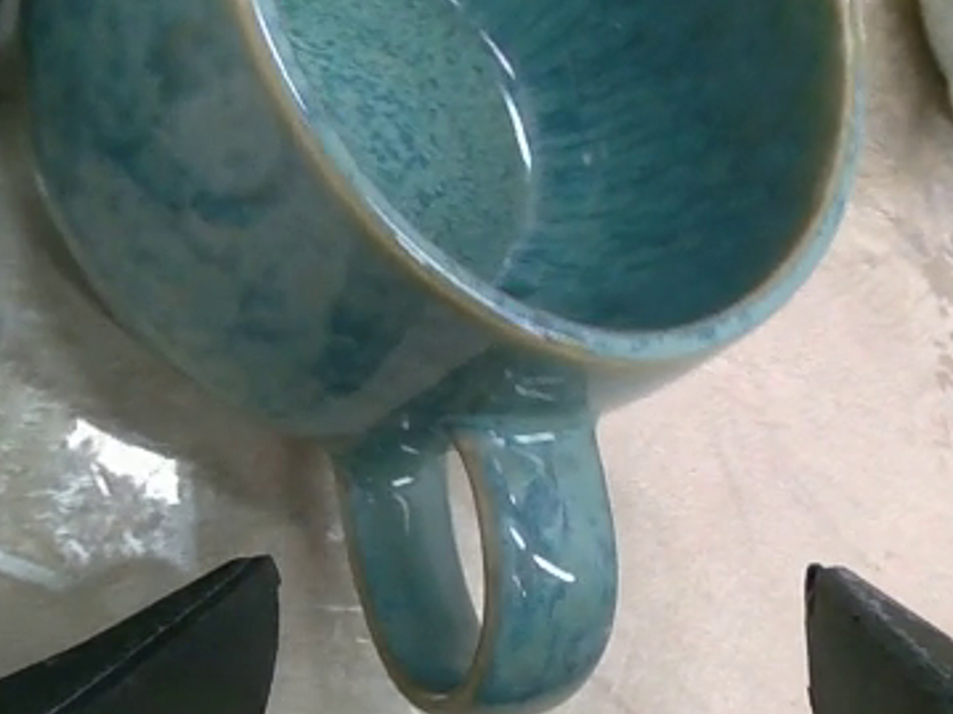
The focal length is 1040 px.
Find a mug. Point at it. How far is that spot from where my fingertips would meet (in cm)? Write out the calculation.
Where the fingertips would meet: at (538, 588), depth ≈ 14.8 cm
Mug: at (447, 83), depth ≈ 19.1 cm
Ahead = object depth - fingertip depth = 19.1 - 14.8 = 4.3 cm
Right of the fingertips ≈ -1.9 cm
Down from the fingertips ≈ -8.6 cm
Distance = √(ahead² + right² + down²) = √(4.3² + (-1.9)² + (-8.6)²) = 9.8 cm
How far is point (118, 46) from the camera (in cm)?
10.6
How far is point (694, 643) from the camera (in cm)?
23.1
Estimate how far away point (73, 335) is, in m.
0.16
